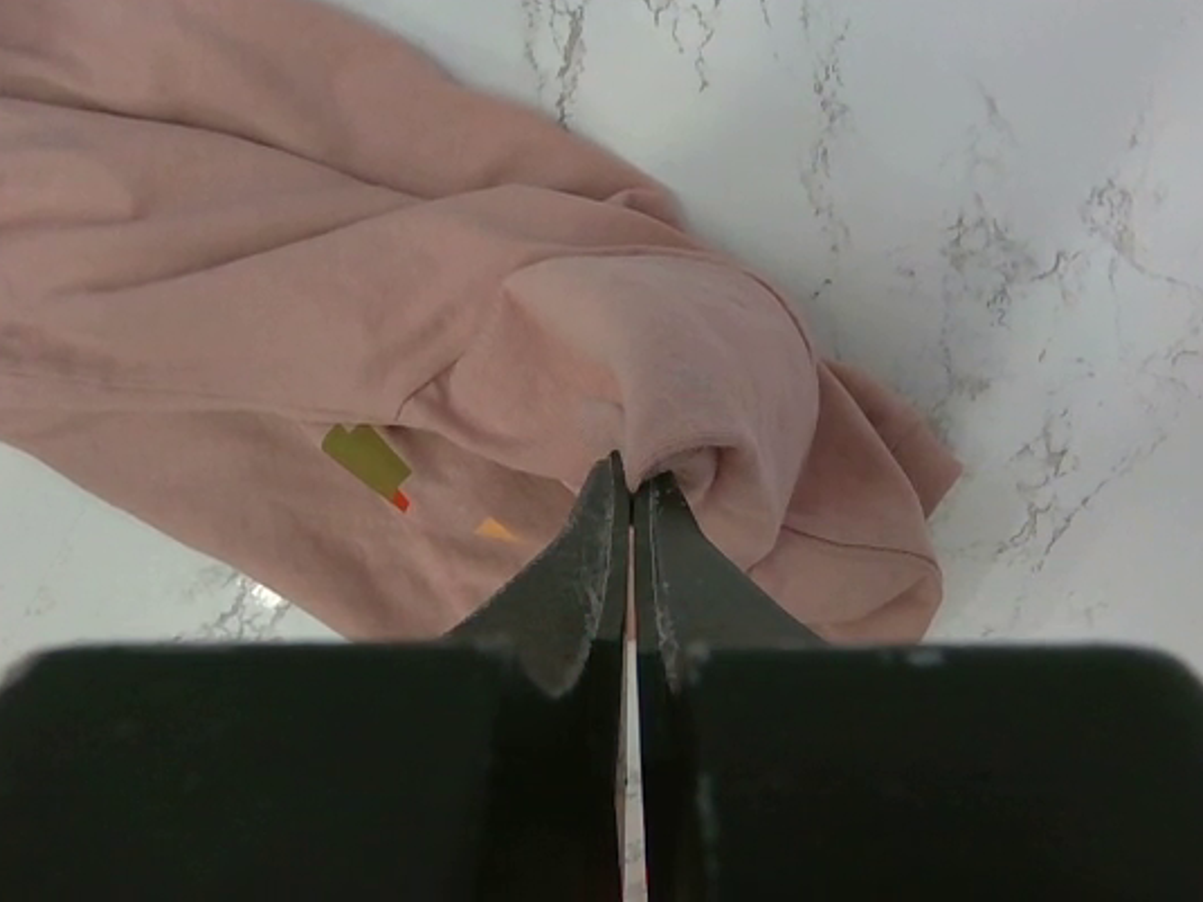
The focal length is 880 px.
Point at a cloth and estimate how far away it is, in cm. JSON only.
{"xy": [297, 293], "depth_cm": 29.1}
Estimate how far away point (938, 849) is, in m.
0.030
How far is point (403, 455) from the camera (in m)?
0.283
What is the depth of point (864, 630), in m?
0.262
